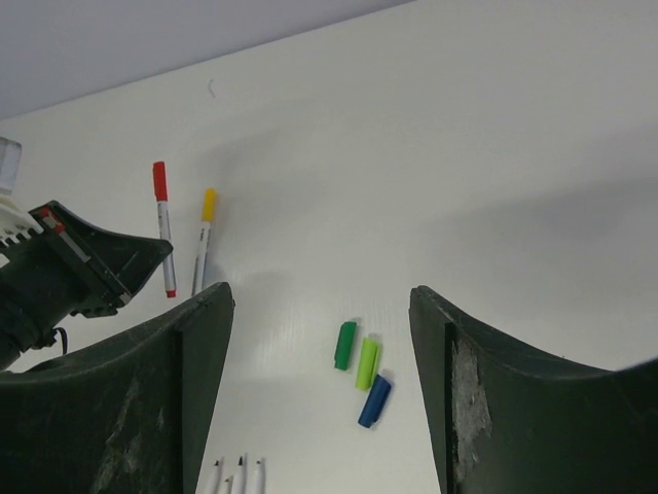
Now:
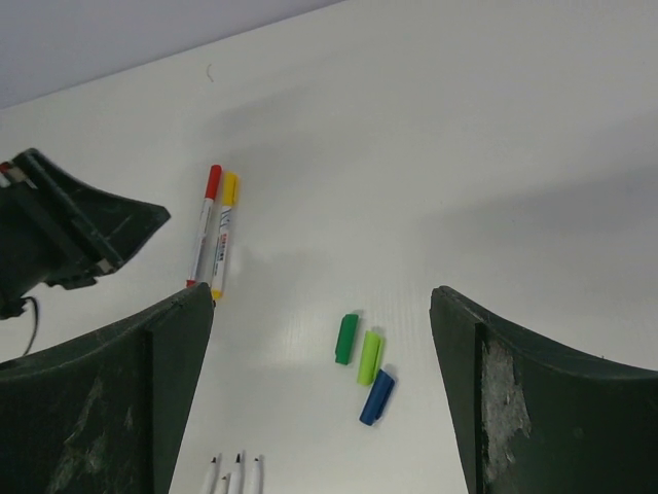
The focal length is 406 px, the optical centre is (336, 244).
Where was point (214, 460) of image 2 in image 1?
[217, 463]
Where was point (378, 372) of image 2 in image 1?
[376, 376]
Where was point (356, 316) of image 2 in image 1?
[354, 323]
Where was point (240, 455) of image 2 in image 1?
[242, 458]
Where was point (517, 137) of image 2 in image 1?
[506, 154]
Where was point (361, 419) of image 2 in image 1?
[359, 422]
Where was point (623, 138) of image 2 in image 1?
[603, 157]
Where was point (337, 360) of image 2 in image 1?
[336, 366]
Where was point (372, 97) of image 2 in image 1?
[369, 114]
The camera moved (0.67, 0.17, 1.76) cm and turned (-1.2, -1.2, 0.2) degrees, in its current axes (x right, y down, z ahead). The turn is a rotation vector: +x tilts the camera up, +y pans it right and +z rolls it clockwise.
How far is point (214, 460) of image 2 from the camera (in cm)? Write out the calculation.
Match in image 1: (217, 463)
Lens distortion: small
Corrected for the turn = (217, 463) rotated by (1.2, 1.2, -0.2) degrees = (228, 451)
Disparity in x = 228 - 214 = 14 px
Pixels from centre = 228 - 336 = -108 px
Depth = (focal length * move right - pixels from centre * move ahead) / disparity = (406 * 0.67 - (-108) * 1.76) / 14 = (272.02 - (-190.08)) / 14 = 462.1 / 14 = 33.0 cm
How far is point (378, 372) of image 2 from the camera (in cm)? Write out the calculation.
Match in image 1: (376, 376)
Lens distortion: small
Corrected for the turn = (376, 376) rotated by (1.2, 1.2, -0.2) degrees = (385, 367)
Disparity in x = 385 - 378 = 7 px, too small to triangulate
Depth ~ 31.4 cm
